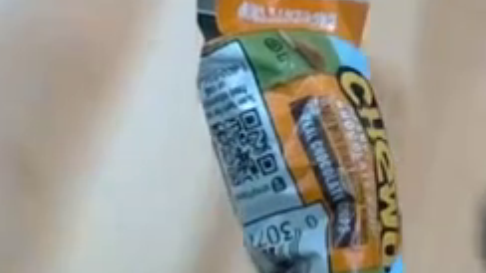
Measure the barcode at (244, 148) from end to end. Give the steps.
True size ≈ 1.0 cm
Edge pixels: (232, 117), (256, 179)
Size in the image = sqrt((256 - 232)^2 + (179 - 117)^2) = 66 px
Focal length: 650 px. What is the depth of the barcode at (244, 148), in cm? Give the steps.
Distance from the camera = focal length * true size / size in the image = 650 * 1.0 / 66 = 9.8 cm
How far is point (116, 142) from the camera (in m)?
0.17
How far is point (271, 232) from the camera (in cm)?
9.6
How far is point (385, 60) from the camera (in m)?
0.22
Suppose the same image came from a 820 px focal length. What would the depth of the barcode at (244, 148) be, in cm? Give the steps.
Distance from the camera = focal length * true size / size in the image = 820 * 1.0 / 66 = 12.4 cm
